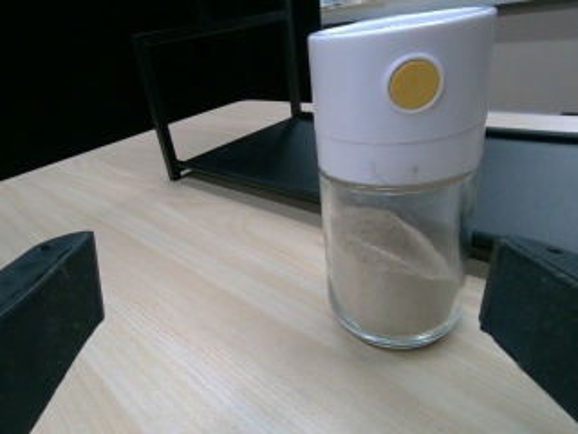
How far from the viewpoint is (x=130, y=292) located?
22.1 centimetres

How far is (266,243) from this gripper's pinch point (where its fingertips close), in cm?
14.0

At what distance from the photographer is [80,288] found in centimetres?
7.6

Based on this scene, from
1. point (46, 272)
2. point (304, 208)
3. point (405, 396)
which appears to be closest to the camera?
point (46, 272)

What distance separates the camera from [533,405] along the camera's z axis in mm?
140

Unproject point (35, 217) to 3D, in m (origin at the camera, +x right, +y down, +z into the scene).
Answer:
(-0.229, 0.001, 0.334)

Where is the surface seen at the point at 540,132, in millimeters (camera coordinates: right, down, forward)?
(206, -69, 341)

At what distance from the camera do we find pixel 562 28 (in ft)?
4.276

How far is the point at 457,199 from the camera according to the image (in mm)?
140

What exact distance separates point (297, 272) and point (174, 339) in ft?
0.247

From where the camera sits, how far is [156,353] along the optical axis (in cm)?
17.7

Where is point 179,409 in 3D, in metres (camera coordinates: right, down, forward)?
(-0.043, 0.075, 0.150)

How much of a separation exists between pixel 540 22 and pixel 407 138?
5.080ft

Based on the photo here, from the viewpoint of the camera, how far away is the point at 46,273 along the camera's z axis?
0.066m

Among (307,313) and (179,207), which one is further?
(179,207)

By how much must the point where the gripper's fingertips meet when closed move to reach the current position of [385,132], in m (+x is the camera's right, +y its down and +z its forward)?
(0.031, -0.032, 0.011)

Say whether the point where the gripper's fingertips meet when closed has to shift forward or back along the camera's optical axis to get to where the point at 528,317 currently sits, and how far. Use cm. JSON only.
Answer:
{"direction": "back", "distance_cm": 3.1}

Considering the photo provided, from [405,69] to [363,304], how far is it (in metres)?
0.088

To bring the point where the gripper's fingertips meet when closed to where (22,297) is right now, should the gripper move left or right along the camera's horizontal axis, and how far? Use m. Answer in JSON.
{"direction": "left", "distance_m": 0.041}

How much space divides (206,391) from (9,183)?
0.420m

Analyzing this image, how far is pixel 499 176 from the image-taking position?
0.281 m

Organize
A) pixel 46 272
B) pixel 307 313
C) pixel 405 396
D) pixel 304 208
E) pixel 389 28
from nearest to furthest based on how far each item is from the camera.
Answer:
1. pixel 46 272
2. pixel 389 28
3. pixel 405 396
4. pixel 307 313
5. pixel 304 208

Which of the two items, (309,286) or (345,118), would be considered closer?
(345,118)

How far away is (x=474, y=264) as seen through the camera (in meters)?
0.211

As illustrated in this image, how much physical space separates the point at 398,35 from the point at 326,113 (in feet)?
0.103

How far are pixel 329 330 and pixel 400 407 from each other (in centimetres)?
4.6

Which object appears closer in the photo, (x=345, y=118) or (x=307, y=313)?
(x=345, y=118)
